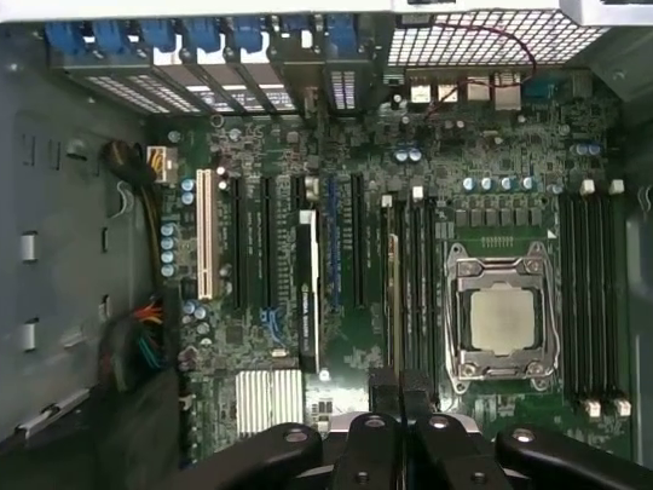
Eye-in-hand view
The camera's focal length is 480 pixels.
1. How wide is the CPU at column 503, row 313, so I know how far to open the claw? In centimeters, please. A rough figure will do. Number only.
4
